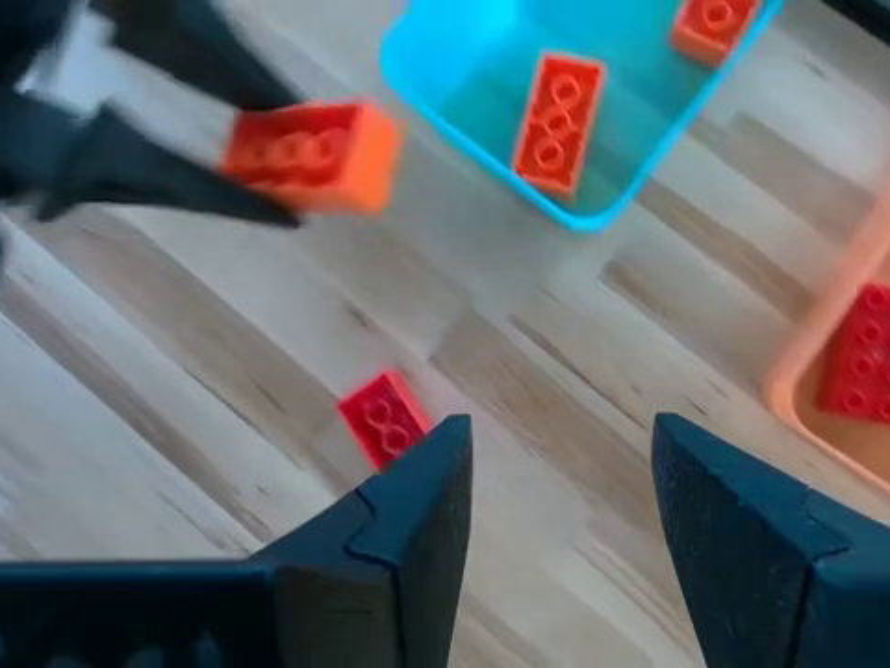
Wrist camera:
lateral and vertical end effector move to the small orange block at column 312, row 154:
left 7.7 cm, up 4.2 cm
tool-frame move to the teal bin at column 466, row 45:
left 3.6 cm, up 8.8 cm, forward 25.3 cm
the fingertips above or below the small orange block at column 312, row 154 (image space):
below
